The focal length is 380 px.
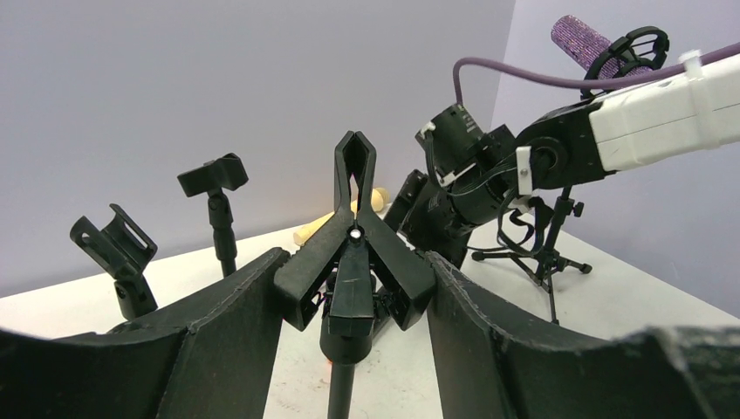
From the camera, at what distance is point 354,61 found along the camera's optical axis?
2.215ft

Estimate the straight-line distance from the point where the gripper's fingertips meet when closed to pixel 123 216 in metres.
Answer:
0.22

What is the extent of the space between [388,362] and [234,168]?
0.29 metres

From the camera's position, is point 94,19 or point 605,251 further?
point 605,251

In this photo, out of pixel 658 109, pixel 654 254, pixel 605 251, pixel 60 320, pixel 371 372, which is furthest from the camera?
pixel 605 251

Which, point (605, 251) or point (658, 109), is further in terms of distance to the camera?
point (605, 251)

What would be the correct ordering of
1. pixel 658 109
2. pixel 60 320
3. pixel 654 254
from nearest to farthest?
pixel 658 109
pixel 60 320
pixel 654 254

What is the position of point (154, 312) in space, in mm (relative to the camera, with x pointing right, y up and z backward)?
(-47, -22, -83)

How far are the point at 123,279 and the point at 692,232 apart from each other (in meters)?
0.81

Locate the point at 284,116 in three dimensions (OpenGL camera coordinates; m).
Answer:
(-0.143, 0.168, -0.651)

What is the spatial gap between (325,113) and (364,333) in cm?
62.0

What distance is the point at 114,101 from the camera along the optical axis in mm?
514

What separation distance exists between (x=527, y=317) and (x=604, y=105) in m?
0.27

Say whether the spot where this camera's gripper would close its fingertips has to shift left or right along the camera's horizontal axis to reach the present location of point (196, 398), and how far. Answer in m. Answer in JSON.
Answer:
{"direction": "left", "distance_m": 0.028}

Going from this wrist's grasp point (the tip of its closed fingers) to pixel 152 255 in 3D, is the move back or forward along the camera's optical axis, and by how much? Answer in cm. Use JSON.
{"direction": "forward", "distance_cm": 14.1}

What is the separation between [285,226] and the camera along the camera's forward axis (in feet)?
2.44

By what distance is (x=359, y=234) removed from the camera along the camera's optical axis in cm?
13.4

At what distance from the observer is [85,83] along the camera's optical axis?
0.49 metres

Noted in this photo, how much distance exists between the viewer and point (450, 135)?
358mm

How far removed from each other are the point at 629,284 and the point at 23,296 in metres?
0.94

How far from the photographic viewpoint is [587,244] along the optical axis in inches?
28.80

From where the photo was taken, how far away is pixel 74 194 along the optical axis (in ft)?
1.75

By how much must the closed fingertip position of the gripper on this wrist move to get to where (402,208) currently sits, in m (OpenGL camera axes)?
(0.046, 0.024, -0.299)

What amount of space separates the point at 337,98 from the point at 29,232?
509mm

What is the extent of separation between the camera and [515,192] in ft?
1.10

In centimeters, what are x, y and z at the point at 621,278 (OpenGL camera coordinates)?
(43.2, -11.0, -63.7)

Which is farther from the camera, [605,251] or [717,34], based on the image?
[605,251]
